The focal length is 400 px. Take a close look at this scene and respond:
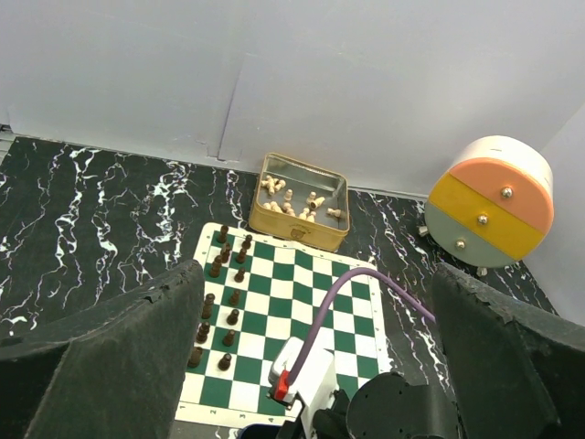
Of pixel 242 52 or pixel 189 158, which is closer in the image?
pixel 242 52

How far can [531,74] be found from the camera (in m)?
0.811

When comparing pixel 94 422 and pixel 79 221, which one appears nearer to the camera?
pixel 94 422

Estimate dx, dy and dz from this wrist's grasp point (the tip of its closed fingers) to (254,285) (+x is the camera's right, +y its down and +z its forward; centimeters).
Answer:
(-6.9, 8.8, 49.9)

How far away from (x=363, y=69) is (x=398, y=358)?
0.532 metres

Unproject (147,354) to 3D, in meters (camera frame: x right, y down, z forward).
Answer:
(-0.037, 0.035, 0.104)

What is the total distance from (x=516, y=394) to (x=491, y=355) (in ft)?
0.044

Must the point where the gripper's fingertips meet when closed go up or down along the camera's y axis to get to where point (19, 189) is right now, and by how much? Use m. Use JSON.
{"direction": "up", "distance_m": 0.065}

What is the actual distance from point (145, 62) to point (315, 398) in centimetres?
61.5

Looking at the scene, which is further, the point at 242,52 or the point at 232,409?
the point at 242,52

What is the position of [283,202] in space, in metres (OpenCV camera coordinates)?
(-0.016, -0.034, 0.803)

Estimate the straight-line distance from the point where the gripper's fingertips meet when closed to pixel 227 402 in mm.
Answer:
426

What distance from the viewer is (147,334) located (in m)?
0.103

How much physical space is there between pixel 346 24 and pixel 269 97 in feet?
0.636

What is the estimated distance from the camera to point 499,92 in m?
0.833

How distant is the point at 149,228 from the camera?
0.667m

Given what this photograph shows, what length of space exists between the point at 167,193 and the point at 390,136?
0.488 m

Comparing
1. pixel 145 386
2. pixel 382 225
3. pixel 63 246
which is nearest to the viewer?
pixel 145 386

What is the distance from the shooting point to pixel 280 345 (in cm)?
58.7

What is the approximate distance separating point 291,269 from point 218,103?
0.344m

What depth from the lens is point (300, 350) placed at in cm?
32.8

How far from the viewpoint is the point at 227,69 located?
72.1cm

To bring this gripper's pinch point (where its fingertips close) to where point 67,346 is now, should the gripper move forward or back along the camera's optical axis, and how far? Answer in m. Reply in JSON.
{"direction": "back", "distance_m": 0.075}

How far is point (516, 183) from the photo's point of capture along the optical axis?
0.704 meters

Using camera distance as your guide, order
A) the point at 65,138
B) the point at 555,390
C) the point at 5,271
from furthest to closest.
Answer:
the point at 65,138, the point at 5,271, the point at 555,390

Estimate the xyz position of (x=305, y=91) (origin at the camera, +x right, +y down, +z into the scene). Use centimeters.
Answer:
(2.7, -25.0, 77.3)

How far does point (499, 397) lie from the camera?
8.8cm
